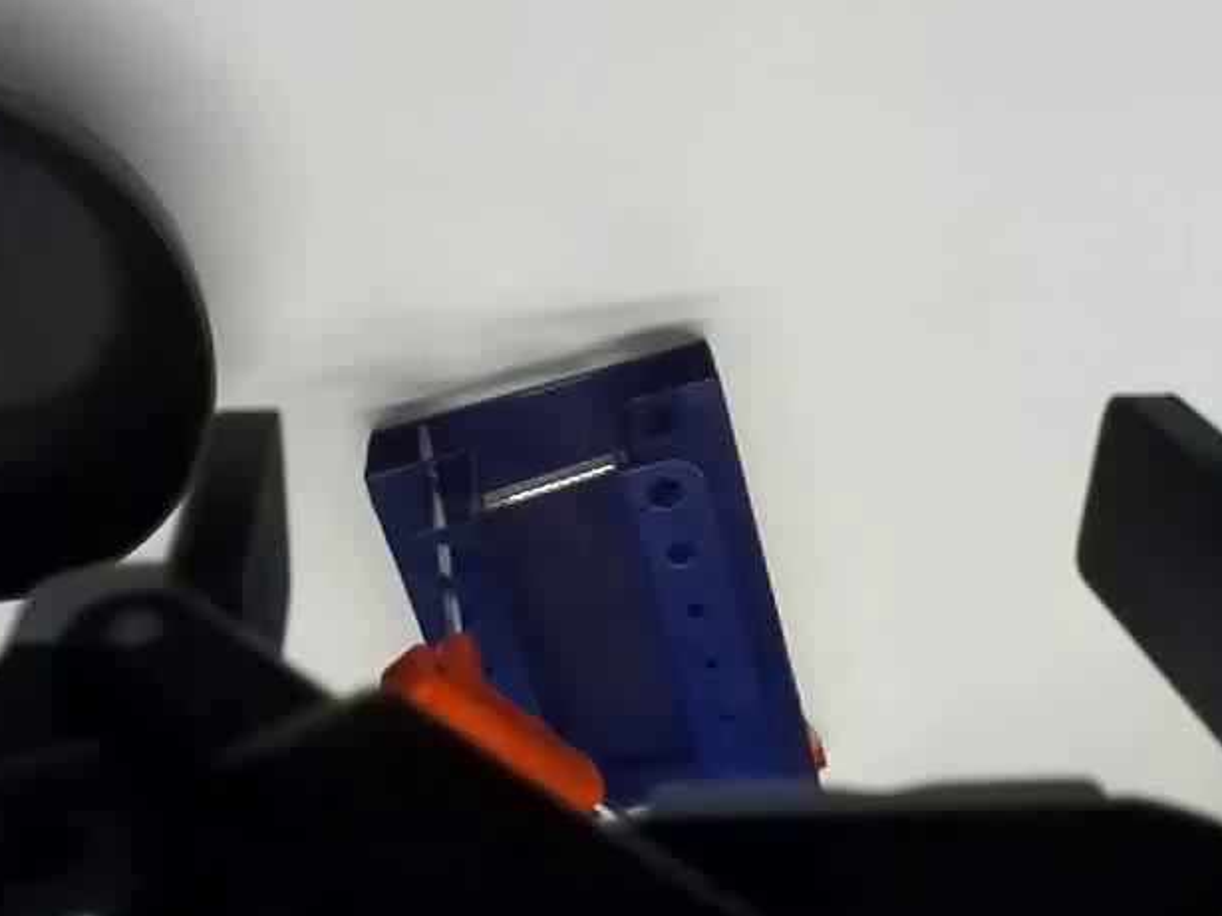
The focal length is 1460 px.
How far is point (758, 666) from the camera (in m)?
0.521
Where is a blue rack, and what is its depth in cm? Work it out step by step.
Position in the image: (565, 515)
Endpoints: (429, 641), (764, 558)
Size in pixels = sqrt((764 - 429)**2 + (641 - 558)**2) = 345 px
Actual size ~ 12.1 cm
Depth = focal length * actual size / size in pixels = 1460 * 12.1 / 345 = 51.2 cm
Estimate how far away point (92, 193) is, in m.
0.496
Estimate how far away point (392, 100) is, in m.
0.498
